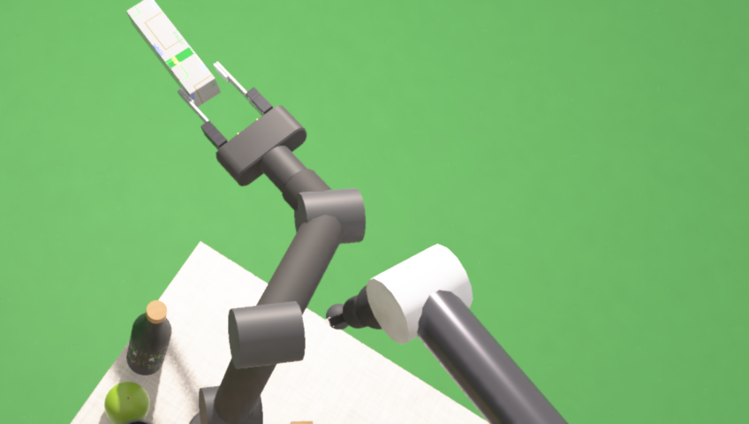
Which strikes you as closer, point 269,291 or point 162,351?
point 269,291

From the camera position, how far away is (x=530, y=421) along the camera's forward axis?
4.922ft

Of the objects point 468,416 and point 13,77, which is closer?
point 468,416

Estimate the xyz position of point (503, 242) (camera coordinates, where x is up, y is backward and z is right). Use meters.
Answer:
(-0.080, -3.323, 0.339)

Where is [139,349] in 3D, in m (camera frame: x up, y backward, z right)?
(-0.209, -1.930, -0.358)

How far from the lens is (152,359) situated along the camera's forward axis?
6.448ft

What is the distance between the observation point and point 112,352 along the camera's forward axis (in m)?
2.960

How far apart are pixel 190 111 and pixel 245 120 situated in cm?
14.2

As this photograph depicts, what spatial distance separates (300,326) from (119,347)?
1.537m

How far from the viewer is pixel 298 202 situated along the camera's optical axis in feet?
5.640

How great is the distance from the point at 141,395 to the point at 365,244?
1.322 m

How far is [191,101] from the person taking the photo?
1839 mm

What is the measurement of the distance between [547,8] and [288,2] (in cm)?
76.1

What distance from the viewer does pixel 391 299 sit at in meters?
1.618

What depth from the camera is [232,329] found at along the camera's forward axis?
1542 millimetres

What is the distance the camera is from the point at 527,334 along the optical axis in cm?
323.2

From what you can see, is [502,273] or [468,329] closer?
[468,329]

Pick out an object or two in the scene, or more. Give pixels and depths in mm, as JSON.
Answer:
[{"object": "bottle", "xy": [149, 339], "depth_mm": 1898}]
